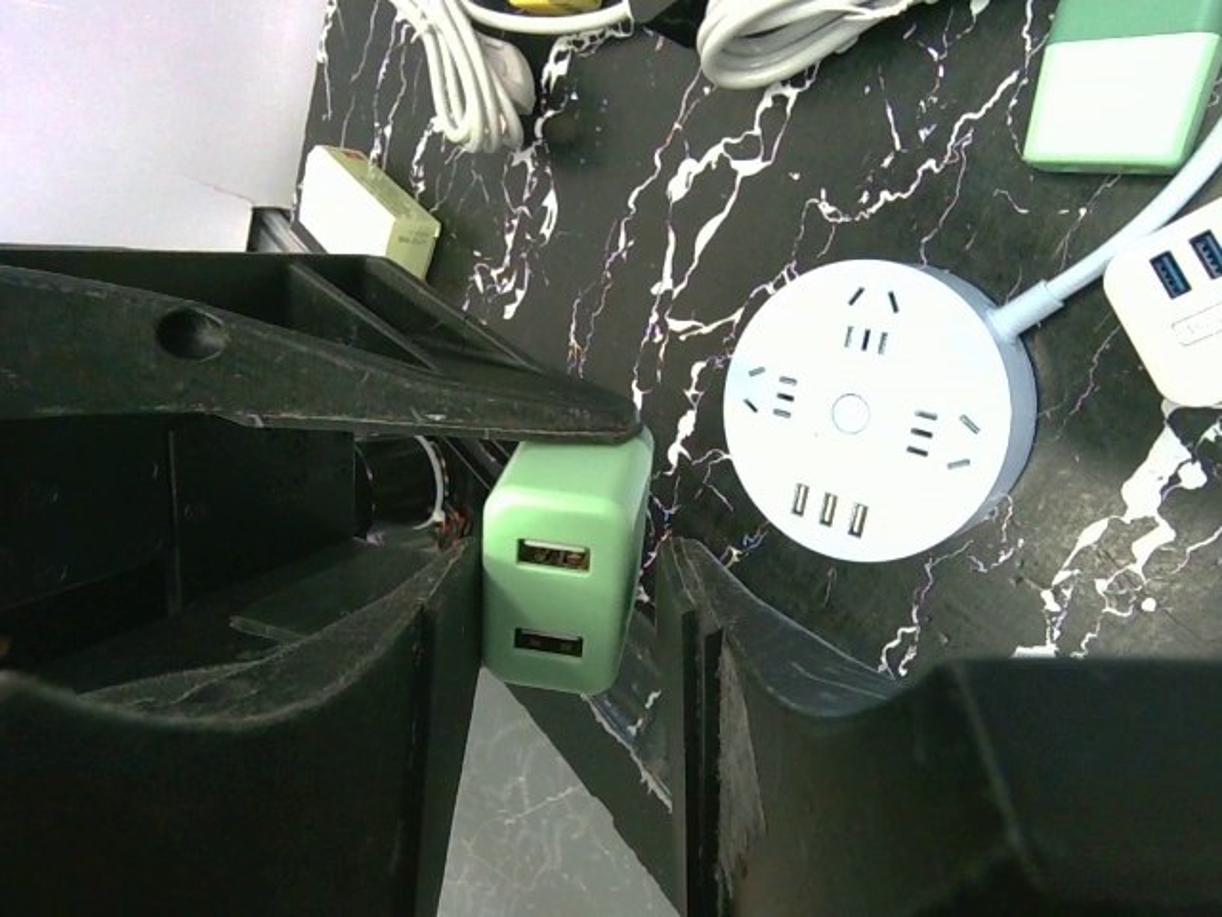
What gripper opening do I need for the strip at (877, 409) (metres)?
~0.110 m

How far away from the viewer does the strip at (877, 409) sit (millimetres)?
~261 mm

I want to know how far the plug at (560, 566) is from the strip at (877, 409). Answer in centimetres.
~17.1 cm

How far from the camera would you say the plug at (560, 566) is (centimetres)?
~12.8 cm

